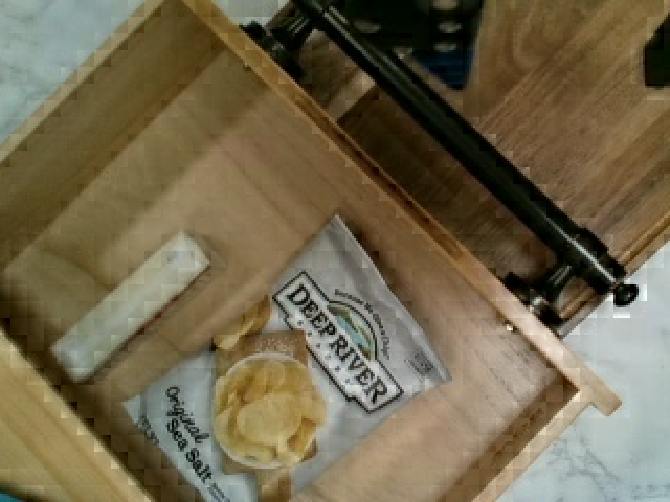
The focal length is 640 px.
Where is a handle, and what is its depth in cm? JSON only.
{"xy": [467, 157], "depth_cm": 38.9}
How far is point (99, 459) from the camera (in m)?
0.33
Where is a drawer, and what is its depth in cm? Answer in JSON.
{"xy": [103, 197], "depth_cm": 46.2}
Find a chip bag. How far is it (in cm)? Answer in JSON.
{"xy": [292, 385], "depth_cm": 39.9}
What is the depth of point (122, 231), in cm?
45.9
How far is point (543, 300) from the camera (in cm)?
36.6
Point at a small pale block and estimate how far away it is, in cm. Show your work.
Position in the image: (130, 308)
Endpoints: (63, 368), (197, 245)
Apparent span = √((197 - 63)² + (368 - 245)²) = 182 px
Real span ≈ 11.6 cm
Depth = focal length × real span / apparent span = 640 × 11.6 / 182 = 40.8 cm
